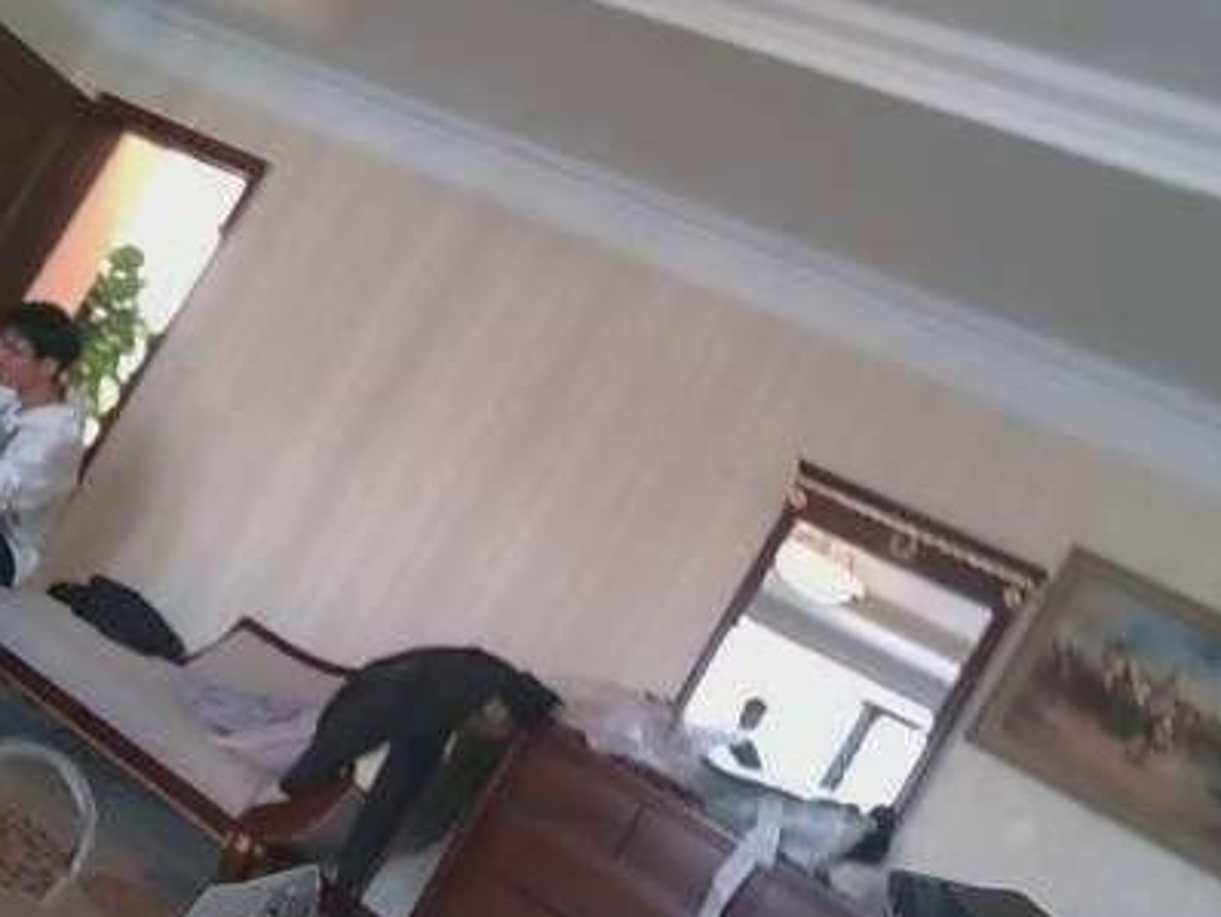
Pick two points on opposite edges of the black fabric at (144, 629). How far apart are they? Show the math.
Physical size ≈ 45.1 cm
Edges: (74, 582), (186, 657)
Size in pixels = √((186 − 74)² + (657 − 582)²) = 135 px
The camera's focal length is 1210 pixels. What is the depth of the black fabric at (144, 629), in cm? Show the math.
Distance from the camera = focal length × physical size / size in pixels = 1210 × 45.1 / 135 = 404.2 cm
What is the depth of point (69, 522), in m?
4.393
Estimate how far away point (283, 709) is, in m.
3.481
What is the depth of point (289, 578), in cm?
405.7
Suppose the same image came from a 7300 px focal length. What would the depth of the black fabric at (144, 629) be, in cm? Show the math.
Distance from the camera = focal length × physical size / size in pixels = 7300 × 45.1 / 135 = 2438.7 cm
